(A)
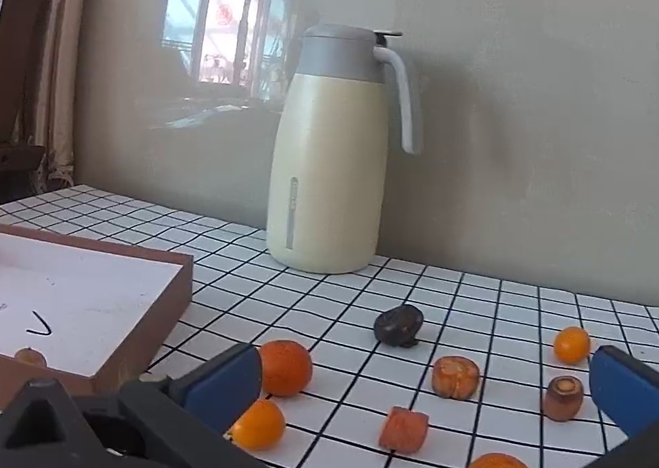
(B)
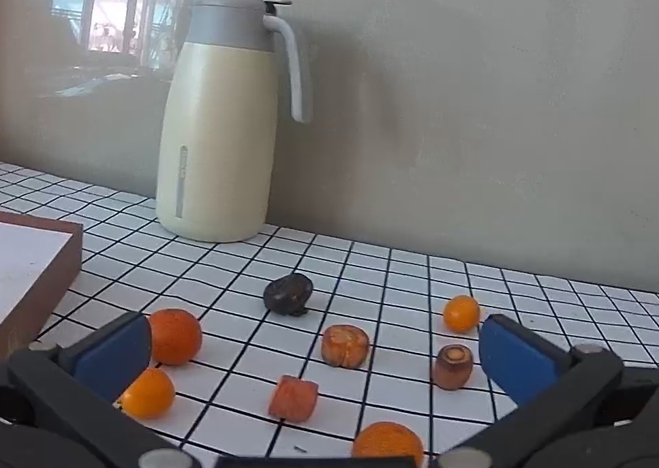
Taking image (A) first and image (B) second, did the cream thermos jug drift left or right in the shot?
Left.

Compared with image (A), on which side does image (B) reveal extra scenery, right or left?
Right.

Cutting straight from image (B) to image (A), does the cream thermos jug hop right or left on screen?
Right.

